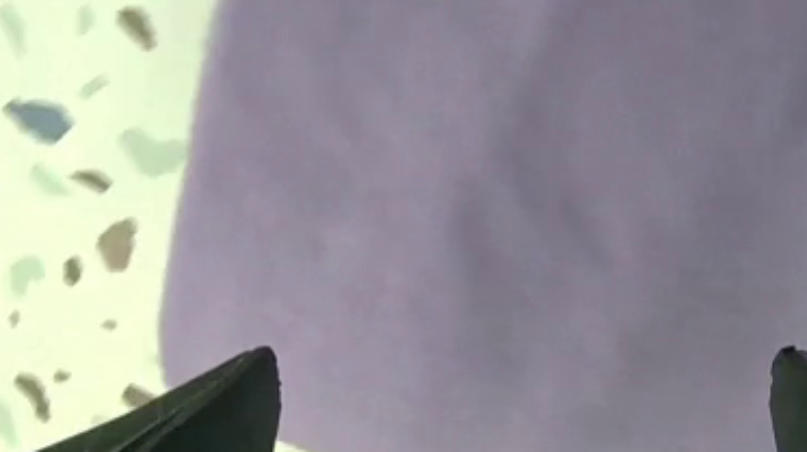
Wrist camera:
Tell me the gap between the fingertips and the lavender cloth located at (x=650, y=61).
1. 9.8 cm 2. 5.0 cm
1. 9.8 cm
